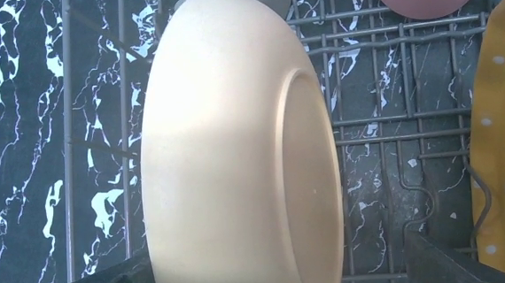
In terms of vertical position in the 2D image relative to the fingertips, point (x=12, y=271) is further down.
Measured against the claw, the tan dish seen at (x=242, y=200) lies left.
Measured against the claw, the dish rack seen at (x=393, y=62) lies right.
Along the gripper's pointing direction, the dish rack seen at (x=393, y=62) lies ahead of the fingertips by 18 cm.
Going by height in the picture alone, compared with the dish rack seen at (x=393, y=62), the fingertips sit lower.
